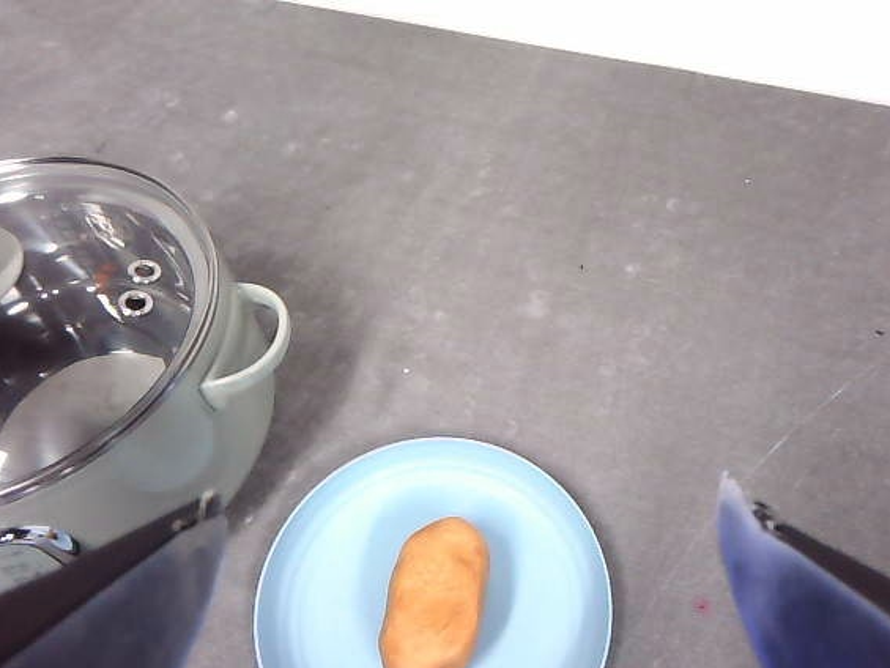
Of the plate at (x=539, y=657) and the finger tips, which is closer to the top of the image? The finger tips.
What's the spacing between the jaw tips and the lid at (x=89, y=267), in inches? 16.6 inches.
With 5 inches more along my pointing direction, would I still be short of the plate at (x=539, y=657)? Yes.
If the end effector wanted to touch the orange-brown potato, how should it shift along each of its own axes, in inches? Left: 0.7 inches, down: 6.3 inches, forward: 7.7 inches.
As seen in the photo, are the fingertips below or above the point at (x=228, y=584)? Above.
